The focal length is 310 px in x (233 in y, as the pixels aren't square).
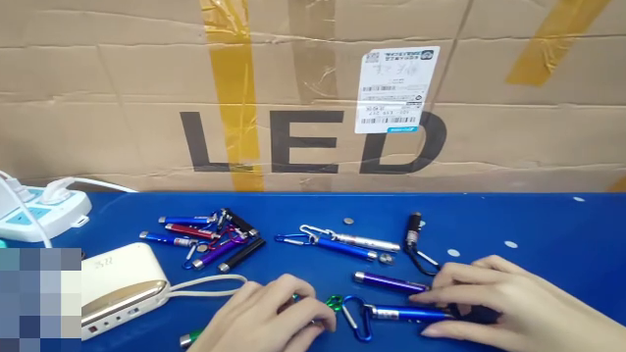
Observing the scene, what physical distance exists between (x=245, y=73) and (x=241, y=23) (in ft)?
0.213

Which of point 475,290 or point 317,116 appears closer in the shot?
point 475,290

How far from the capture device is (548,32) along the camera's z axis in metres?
0.312

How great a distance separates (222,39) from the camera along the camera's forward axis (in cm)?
29.2

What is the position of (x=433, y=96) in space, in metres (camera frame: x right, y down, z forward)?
(0.134, -0.120, 0.360)

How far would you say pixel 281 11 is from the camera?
0.278m

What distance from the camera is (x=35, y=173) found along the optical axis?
40.0 centimetres

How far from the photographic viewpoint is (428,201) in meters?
0.451

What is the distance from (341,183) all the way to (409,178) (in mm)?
93

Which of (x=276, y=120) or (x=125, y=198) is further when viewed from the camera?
(x=125, y=198)

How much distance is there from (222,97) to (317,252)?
256mm

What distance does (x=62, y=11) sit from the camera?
0.251m

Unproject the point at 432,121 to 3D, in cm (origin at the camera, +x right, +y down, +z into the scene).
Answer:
(14.1, -8.8, 38.7)

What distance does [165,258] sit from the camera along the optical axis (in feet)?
1.064

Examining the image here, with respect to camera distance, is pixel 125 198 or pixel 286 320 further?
pixel 125 198

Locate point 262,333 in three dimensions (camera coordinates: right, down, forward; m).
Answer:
(-0.033, 0.130, 0.204)

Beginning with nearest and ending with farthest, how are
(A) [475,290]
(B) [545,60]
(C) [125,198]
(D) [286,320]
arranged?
1. (D) [286,320]
2. (A) [475,290]
3. (B) [545,60]
4. (C) [125,198]

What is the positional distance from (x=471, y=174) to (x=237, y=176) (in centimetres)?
32.5

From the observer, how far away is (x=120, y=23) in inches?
10.54

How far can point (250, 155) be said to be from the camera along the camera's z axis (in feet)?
1.345

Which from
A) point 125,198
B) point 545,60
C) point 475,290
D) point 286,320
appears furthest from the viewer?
point 125,198

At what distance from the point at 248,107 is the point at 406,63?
0.607 ft

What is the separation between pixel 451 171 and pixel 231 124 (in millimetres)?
308
